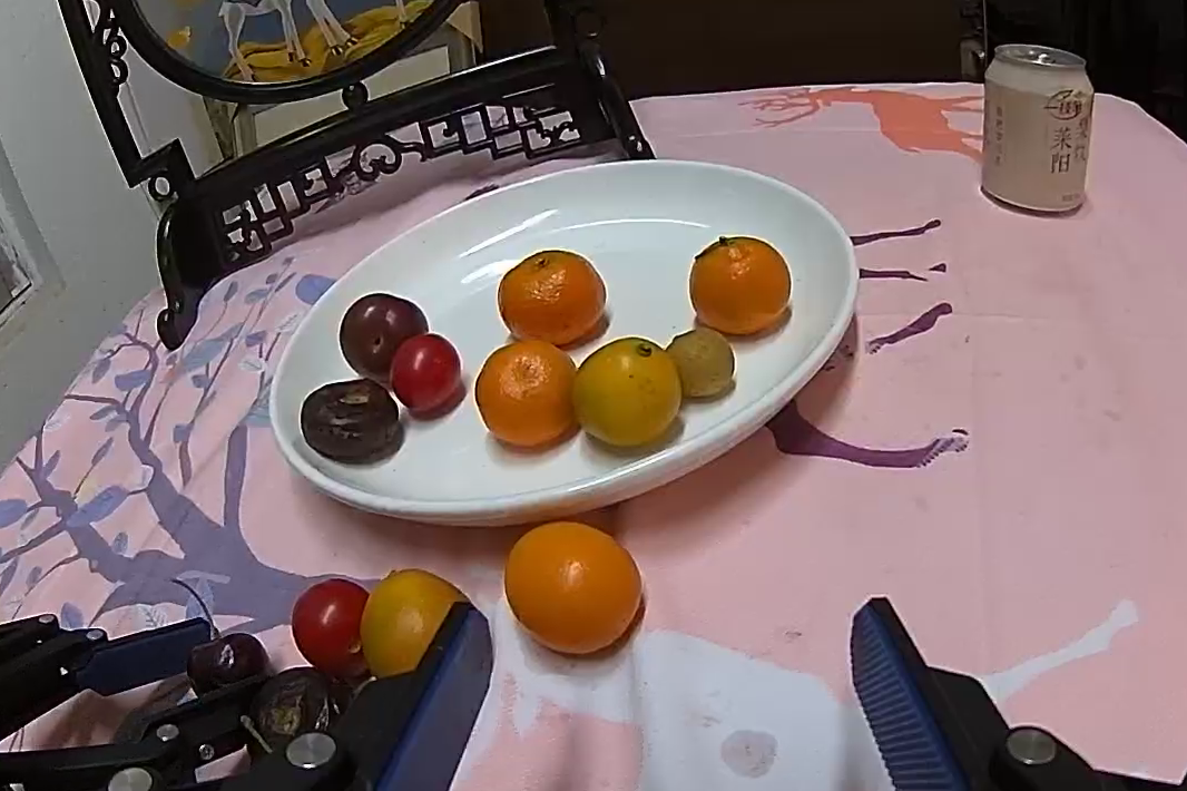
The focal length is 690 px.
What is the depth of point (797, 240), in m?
0.302
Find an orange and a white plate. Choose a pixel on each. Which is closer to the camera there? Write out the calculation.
Orange: pixel (570, 577), depth ≈ 17.8 cm
White plate: pixel (638, 221), depth ≈ 35.9 cm
Comparison: 17.8 < 35.9
Answer: orange
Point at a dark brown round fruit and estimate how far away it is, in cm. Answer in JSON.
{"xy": [347, 421], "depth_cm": 24.0}
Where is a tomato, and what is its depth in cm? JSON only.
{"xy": [329, 613], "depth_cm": 18.2}
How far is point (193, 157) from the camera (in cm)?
113.2
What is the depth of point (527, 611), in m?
0.179
